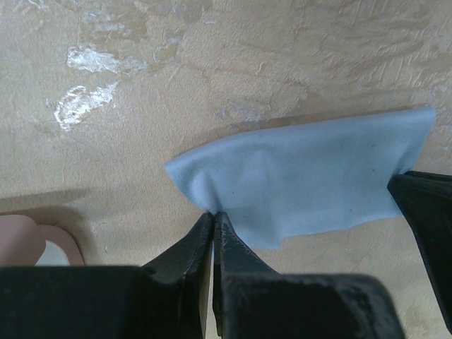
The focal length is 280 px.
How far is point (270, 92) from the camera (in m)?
0.14
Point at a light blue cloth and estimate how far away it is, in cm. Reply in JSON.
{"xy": [309, 178], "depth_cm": 14.9}
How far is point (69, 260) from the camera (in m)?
0.14
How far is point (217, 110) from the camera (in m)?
0.14
